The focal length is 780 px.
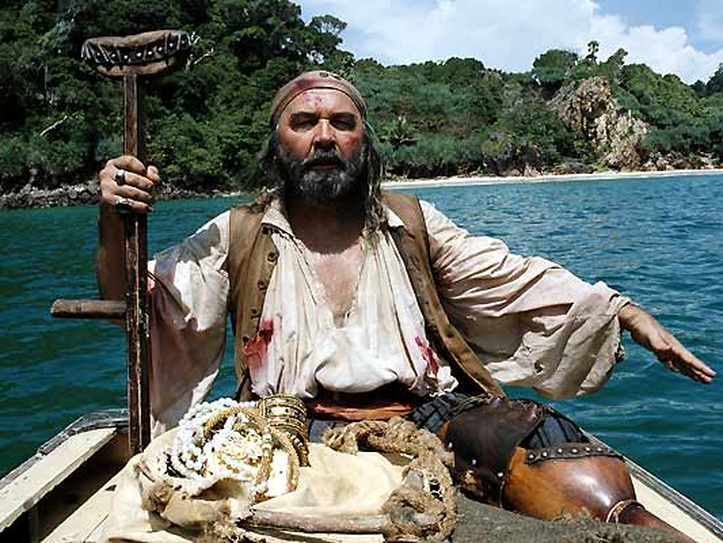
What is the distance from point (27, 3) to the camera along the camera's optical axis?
5061 centimetres

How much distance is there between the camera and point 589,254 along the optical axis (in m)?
16.3

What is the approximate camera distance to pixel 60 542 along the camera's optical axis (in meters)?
2.63

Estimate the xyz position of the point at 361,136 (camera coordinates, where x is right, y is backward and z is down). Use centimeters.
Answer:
(0, -296, -51)

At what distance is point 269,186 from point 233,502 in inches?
56.9

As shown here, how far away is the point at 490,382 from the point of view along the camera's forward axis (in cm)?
288

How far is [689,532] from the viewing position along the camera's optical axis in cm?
250

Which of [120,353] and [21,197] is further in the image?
[21,197]

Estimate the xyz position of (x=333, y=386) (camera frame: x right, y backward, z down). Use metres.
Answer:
(-0.09, -2.61, 0.38)

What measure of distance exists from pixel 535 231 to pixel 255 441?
20403 millimetres

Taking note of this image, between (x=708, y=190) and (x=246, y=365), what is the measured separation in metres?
40.0

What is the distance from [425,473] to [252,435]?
19.5 inches

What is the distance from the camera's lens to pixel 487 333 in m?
3.10

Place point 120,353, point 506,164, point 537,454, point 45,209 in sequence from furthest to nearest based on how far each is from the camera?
point 506,164, point 45,209, point 120,353, point 537,454

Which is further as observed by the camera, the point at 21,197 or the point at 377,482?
the point at 21,197

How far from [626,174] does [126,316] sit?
63.9 m

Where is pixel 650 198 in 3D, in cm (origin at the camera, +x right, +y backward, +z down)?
(1251, -3370, -314)

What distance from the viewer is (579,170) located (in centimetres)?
6434

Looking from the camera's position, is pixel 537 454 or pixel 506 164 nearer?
pixel 537 454

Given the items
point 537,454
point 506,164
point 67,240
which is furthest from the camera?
point 506,164

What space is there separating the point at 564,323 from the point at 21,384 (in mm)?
7086

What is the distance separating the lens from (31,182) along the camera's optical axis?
4340cm

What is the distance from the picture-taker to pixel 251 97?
5454cm
